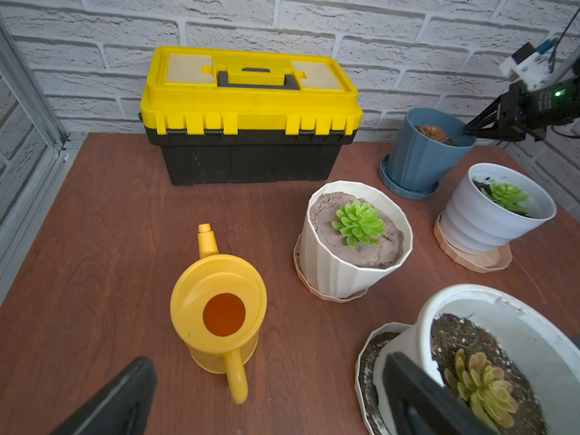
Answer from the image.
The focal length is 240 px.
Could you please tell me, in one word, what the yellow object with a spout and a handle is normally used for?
Watering
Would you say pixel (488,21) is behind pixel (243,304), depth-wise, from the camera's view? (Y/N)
Y.
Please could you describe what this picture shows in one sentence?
A yellow and black toolbox, a yellow watering can and several potted succulents stand on a reddish-brown wooden surface in front of a white brick wall, with a robotic gripper at the right.
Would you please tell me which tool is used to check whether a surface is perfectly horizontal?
A spirit level
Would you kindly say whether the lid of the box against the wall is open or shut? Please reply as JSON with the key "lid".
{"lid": "shut"}
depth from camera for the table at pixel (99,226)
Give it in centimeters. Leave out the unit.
39
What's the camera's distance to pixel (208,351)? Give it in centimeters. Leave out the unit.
21
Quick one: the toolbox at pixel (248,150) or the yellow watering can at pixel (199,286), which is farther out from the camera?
toolbox
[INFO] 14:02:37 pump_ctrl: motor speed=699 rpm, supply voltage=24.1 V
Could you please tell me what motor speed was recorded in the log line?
699 rpm
